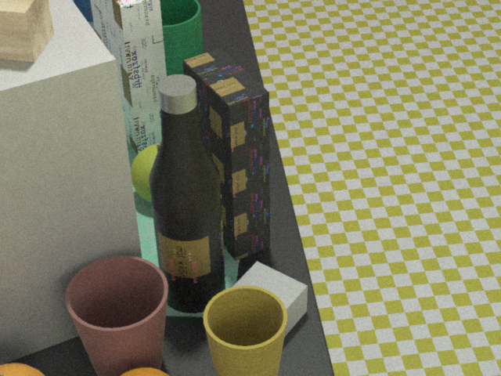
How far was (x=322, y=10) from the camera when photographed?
2667 mm

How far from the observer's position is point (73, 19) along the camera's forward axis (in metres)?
0.72

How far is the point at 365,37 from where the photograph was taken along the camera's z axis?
254.9 centimetres

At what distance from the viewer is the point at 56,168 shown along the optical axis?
70.6cm

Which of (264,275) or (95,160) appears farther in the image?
(264,275)

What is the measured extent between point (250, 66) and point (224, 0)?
0.17 metres

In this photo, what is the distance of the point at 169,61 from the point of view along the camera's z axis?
1.11 m

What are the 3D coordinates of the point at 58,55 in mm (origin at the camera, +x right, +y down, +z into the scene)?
(-141, -98, 679)

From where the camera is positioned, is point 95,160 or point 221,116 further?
point 221,116

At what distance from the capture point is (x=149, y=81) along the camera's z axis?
3.165 feet

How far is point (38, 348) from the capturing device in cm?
81.2

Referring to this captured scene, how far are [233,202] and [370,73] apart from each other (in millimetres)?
1637

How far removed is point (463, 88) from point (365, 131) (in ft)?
1.03

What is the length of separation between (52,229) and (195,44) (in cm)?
43.9

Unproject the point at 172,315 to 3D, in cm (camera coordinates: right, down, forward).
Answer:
(-7.1, 11.6, 84.3)

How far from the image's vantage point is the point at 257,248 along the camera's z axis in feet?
2.96

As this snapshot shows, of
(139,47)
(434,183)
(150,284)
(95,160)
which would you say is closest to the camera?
(95,160)
